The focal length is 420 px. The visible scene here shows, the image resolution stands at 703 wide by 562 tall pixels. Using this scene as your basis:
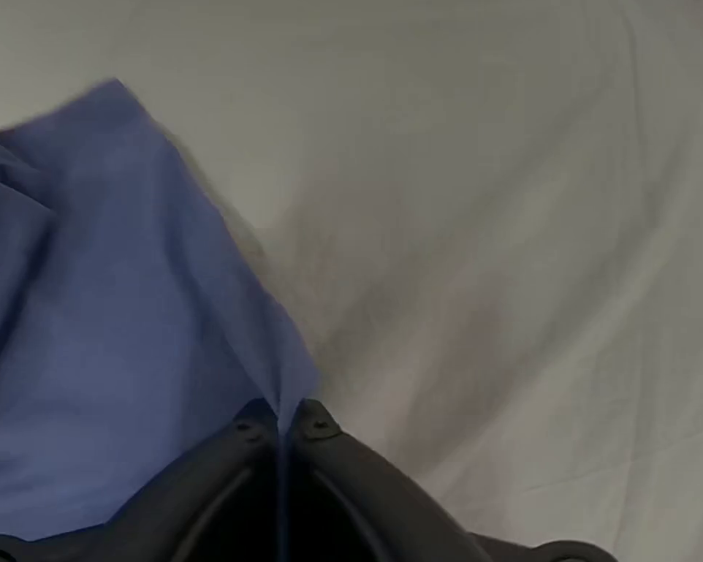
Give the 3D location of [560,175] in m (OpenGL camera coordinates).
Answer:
(0.109, 0.051, -0.193)

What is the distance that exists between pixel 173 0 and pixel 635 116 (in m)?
0.312

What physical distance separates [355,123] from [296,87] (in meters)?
0.035

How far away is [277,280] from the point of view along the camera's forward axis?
0.148 meters

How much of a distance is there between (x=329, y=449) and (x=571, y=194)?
17.3cm

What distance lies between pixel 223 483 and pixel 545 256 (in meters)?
0.158

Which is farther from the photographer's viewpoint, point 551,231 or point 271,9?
point 271,9

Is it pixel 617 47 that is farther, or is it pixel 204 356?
pixel 617 47

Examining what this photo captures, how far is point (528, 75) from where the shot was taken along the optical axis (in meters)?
0.219

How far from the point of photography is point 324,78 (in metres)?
0.187

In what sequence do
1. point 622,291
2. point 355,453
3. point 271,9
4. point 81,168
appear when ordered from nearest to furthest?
point 355,453 → point 81,168 → point 622,291 → point 271,9

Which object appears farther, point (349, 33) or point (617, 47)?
point (617, 47)

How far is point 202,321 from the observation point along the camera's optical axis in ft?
0.434

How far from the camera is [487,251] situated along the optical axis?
16.9cm

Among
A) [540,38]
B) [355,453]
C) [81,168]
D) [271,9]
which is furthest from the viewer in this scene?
[540,38]

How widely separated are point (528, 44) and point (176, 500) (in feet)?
0.985

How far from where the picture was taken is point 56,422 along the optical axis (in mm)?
112

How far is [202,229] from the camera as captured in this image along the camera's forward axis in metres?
0.142

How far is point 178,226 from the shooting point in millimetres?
140

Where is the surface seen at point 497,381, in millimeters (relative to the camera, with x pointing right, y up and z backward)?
(56, -39, -152)

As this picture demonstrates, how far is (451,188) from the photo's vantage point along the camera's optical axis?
0.177 meters

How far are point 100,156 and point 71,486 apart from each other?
0.426 ft

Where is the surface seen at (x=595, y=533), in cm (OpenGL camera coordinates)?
(10.6, -10.8, -13.8)
